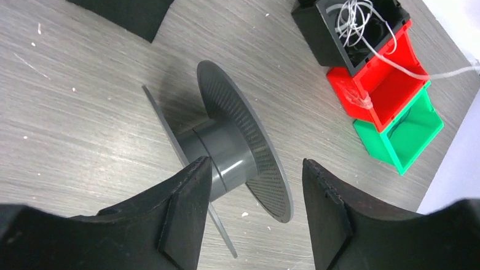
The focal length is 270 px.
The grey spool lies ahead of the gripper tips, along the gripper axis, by 8 cm.
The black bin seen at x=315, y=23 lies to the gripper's right.
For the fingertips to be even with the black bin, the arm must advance 27 cm.
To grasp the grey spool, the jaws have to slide left.
